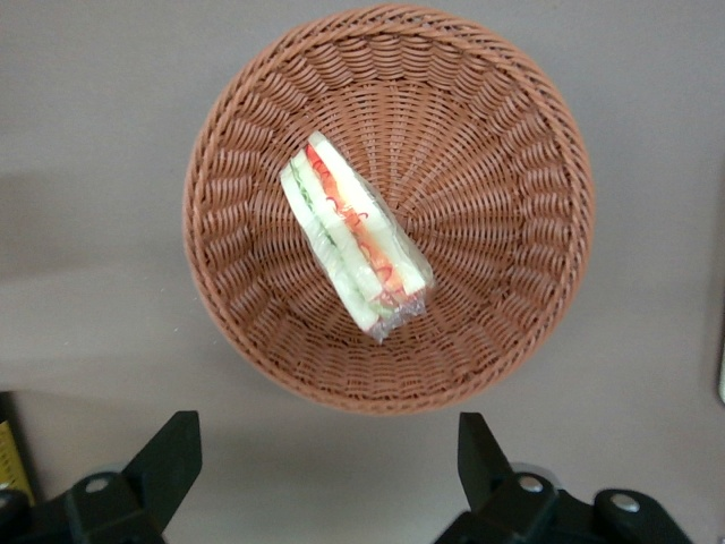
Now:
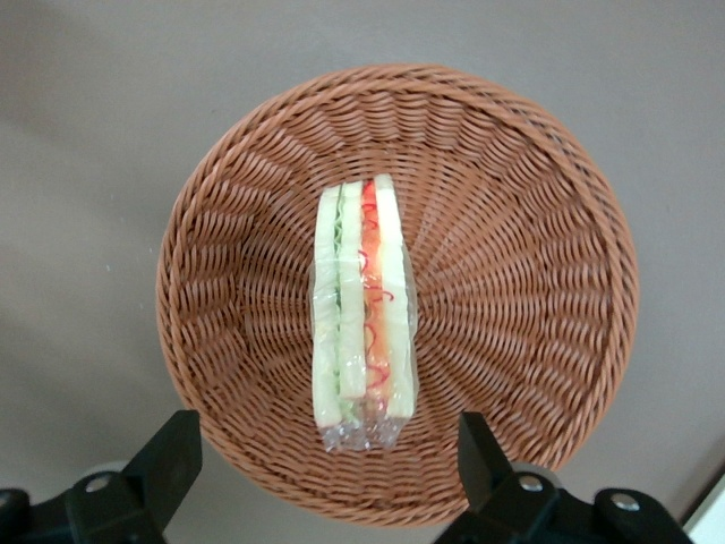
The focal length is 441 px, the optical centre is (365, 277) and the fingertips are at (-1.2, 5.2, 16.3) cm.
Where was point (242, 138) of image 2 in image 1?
[199, 175]
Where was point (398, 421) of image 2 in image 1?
[417, 294]
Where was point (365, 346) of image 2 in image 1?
[366, 259]
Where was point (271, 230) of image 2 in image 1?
[265, 228]
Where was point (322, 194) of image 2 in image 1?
[280, 177]
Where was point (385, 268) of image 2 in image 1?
[350, 197]
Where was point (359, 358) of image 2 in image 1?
[365, 268]
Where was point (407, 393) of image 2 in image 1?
[413, 272]
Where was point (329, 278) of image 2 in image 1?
[316, 230]
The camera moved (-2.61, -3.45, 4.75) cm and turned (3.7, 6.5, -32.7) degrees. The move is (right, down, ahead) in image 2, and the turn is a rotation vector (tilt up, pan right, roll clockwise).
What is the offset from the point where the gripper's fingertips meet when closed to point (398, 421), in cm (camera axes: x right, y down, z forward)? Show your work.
Match in image 1: (417, 294)
Lens distortion: small
Corrected for the turn = (417, 294) rotated by (-3.7, -6.5, 32.7) degrees = (344, 333)
Parallax in y = 333 − 421 = -88 px
Pixels from centre = 333 − 277 = 56 px
Depth = (focal length × move down − pixels from centre × move ahead) / parallax = (441 × (-3.45) − 56 × 4.75) / (-88) = (-1521.45 − 266) / (-88) = -1787.45 / (-88) = 20.3 cm
Right of the camera = (x − centre x) × depth / focal length = (398 − 365) × 20.3 / 441 = 1.5 cm
Down from the camera = (y − centre y) × depth / focal length = (421 − 277) × 20.3 / 441 = 6.6 cm
From the fingertips = (right, down, depth) − fingertips = (1.5, 6.6, 20.3) − (-1.2, 5.2, 16.3) = (2.7, 1.4, 4.0) cm
Would closing now pinch that exact spot? no
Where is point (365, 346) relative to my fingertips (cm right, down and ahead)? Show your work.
Match in image 1: (366, 259)
Lens distortion: small
Corrected for the turn = (366, 259) rotated by (-3.7, -6.5, 32.7) degrees = (320, 275)
Parallax in y = 275 − 346 = -71 px
Pixels from centre = 275 − 277 = -2 px
Depth = (focal length × move down − pixels from centre × move ahead) / parallax = (441 × (-3.45) − (-2) × 4.75) / (-71) = (-1521.45 − (-9.5)) / (-71) = -1511.95 / (-71) = 21.3 cm
Right of the camera = (x − centre x) × depth / focal length = (365 − 365) × 21.3 / 441 = 0.0 cm
Down from the camera = (y − centre y) × depth / focal length = (346 − 277) × 21.3 / 441 = 3.3 cm
From the fingertips = (right, down, depth) − fingertips = (0.0, 3.3, 21.3) − (-1.2, 5.2, 16.3) = (1.2, -1.9, 5.0) cm
Would closing now pinch that exact spot? no
